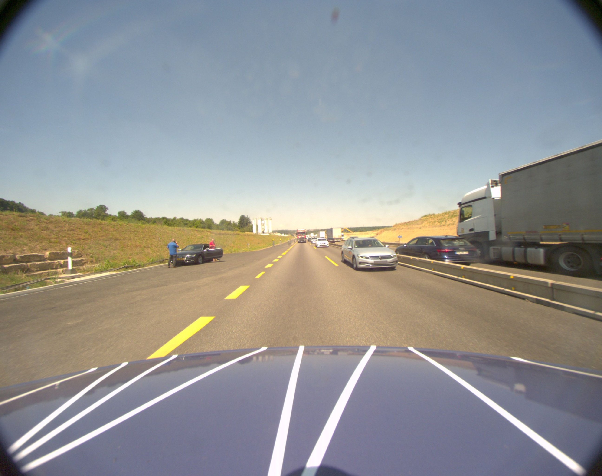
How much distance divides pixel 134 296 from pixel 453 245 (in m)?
11.1

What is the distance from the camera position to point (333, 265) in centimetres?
1207

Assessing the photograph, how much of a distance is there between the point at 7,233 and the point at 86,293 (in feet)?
24.1

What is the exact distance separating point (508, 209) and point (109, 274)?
19044 millimetres

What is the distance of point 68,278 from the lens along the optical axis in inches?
400

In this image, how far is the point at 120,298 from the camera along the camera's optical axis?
671 centimetres

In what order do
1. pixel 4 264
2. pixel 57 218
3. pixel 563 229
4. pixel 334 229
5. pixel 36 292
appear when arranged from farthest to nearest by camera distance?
pixel 334 229 > pixel 57 218 > pixel 4 264 > pixel 36 292 > pixel 563 229

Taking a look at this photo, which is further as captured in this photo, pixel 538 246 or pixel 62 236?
pixel 62 236

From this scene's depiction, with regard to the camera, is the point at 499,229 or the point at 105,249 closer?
the point at 499,229

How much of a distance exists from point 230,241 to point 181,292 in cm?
2738

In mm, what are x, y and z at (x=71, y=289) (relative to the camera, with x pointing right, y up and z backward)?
(-9021, -1910, -8253)

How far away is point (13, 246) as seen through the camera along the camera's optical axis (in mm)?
9661

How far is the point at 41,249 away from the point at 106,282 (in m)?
4.41

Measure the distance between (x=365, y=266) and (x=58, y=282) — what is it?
13471 millimetres

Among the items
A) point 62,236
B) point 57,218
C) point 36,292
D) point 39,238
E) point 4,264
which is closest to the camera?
point 36,292

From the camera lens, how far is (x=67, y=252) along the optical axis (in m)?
10.2

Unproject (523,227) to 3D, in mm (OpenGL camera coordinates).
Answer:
(8445, 481, -8052)

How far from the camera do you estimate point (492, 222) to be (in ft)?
30.9

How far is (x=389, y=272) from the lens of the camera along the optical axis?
9.45 meters

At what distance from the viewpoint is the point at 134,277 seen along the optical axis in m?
10.5

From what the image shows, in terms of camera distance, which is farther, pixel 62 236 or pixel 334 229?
pixel 334 229

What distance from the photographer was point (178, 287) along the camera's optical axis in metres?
7.89

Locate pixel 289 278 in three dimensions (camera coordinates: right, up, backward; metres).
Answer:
(-0.55, -1.59, -8.85)
